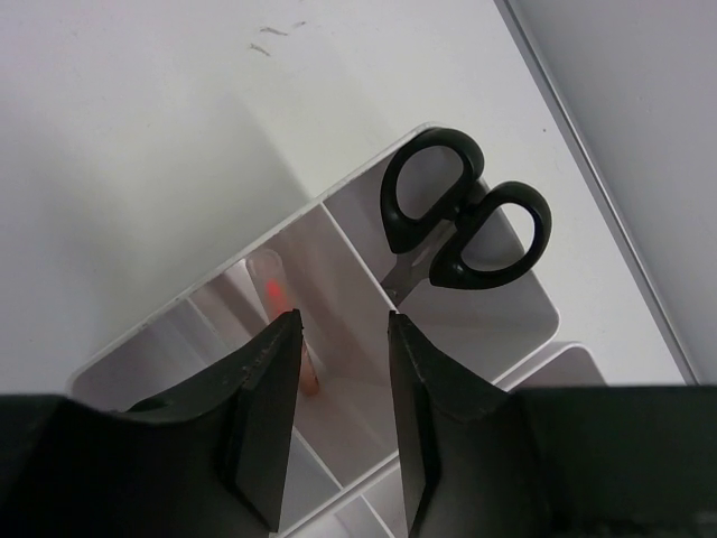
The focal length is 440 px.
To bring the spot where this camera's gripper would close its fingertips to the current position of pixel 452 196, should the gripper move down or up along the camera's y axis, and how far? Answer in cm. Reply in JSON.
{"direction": "up", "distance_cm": 4.4}

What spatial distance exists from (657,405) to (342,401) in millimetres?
201

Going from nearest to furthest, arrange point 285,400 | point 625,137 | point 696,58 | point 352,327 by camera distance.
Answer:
point 285,400 → point 352,327 → point 696,58 → point 625,137

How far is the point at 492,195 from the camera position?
0.487 feet

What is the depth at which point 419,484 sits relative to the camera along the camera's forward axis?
0.258 feet

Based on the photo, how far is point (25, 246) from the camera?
199mm

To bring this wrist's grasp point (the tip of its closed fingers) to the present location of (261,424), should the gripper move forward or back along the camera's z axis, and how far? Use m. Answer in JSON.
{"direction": "back", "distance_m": 0.055}

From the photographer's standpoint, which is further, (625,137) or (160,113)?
(625,137)

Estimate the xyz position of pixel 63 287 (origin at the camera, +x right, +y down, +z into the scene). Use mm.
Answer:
(-141, 9, 204)

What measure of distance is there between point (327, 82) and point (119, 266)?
17.1cm

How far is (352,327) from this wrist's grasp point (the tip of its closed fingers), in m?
0.04

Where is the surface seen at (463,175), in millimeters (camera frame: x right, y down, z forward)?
(34, -32, 151)

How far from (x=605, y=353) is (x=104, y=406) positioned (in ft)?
1.29

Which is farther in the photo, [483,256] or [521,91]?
[521,91]

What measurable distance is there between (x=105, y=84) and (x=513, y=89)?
0.31 m

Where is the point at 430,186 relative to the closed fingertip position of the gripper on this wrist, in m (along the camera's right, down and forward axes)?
(0.032, -0.049, 0.014)

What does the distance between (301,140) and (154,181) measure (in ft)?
0.30

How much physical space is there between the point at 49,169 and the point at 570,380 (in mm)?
257

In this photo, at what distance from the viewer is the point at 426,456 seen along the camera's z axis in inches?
2.76

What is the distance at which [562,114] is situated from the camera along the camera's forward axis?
437mm

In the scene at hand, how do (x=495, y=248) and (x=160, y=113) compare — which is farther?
(x=160, y=113)

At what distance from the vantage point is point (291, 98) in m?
0.27

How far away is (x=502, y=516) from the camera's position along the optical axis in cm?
4.4

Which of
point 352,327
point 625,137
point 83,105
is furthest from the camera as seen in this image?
point 625,137

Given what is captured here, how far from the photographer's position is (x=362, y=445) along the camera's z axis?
18.0 cm

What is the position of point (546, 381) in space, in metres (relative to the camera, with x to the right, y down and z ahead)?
(0.082, 0.050, 0.194)

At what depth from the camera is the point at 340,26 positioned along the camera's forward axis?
0.978 ft
